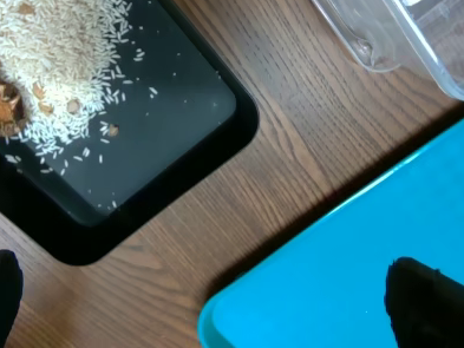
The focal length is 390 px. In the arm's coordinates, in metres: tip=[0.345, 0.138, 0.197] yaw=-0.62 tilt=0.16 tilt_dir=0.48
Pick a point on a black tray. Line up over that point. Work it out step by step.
Black tray: at (187, 129)
Going straight down, the gripper lands at: (186, 98)
Offset right in the image ~ 0.000 m
Offset up in the image ~ -0.024 m
Image right, in the arm's axes = (cos(yaw), sin(yaw)) = (cos(-0.62), sin(-0.62)) = (0.814, -0.581)
Image up, in the arm's axes = (-sin(yaw), cos(yaw)) = (0.581, 0.814)
Move = offset right * image right + offset up * image up = 0.000 * (0.814, -0.581) + (-0.024) * (0.581, 0.814) = (-0.014, -0.020) m
Target = tip + move = (0.345, 0.138) + (-0.014, -0.020) = (0.331, 0.118) m
Length of the move = sqrt((-0.014)**2 + (-0.020)**2) = 0.024 m
Already lined up (within 0.02 m)? 0.024 >= 0.02, so no
